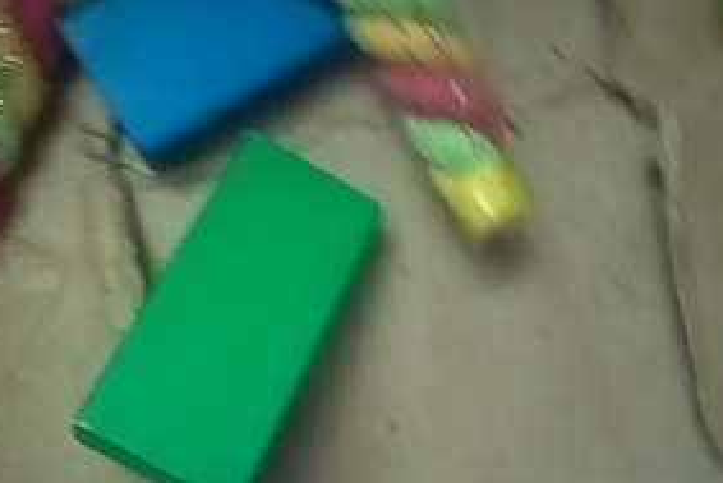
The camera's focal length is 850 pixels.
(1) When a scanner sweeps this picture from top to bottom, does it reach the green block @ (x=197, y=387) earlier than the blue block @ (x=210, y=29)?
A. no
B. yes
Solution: A
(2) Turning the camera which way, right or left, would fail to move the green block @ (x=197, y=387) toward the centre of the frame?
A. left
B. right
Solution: B
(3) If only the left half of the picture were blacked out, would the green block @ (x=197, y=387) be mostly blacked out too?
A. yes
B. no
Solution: A
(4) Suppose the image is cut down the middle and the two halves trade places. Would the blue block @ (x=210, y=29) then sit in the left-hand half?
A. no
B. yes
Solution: A
